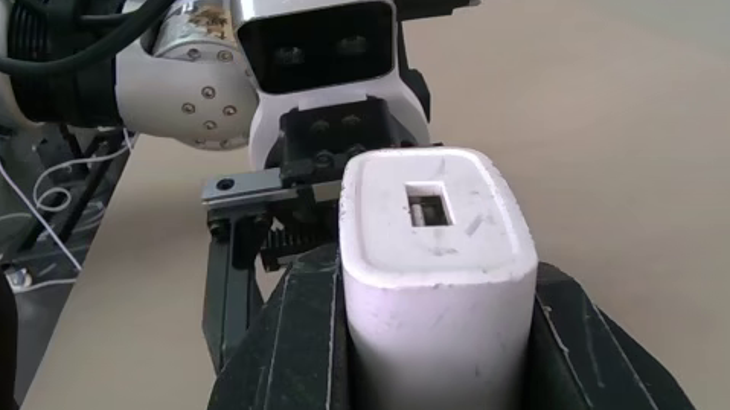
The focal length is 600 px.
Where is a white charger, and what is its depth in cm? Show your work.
Pixel: (436, 244)
Endpoints: (355, 352), (525, 352)
Size in pixels = 525 - 355 = 170 px
True size: about 2.0 cm
Depth = focal length * true size / size in pixels = 600 * 2.0 / 170 = 7.1 cm
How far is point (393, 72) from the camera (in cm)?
17.7
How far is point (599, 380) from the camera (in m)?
0.062
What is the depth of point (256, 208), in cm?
16.6
